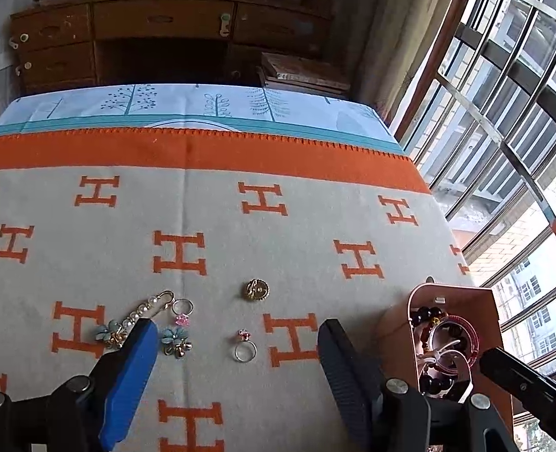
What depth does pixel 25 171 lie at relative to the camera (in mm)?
268

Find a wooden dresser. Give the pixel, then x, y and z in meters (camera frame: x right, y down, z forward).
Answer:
(162, 39), at (-0.399, -0.703, 0.924)

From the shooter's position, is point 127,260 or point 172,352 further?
point 127,260

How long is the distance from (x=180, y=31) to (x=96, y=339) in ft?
3.408

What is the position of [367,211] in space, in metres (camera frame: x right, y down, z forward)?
(0.107, -0.018, 0.352)

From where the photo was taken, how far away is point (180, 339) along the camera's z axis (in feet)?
0.686

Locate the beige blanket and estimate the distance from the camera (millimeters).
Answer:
(286, 158), 373 millimeters

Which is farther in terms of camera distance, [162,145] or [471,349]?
[162,145]

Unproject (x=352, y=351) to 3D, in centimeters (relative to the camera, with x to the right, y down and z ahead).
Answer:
(2.6, 4.1, 9.4)

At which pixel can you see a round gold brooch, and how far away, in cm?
[255,290], 25.1 cm

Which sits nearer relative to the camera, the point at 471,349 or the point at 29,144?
the point at 471,349

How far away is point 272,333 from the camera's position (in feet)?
0.766

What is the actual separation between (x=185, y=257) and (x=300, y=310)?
10.9 centimetres

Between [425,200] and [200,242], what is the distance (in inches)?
12.40

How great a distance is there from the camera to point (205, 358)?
0.207 m

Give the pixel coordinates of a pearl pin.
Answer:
[141, 314]

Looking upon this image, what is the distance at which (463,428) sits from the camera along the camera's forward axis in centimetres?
5.7

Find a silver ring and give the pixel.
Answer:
(244,349)

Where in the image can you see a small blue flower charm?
[174,340]

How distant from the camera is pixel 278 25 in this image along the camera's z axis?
2.985 feet

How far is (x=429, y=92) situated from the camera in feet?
2.773

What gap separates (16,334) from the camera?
0.168 meters

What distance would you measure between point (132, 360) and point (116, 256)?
18.4 cm
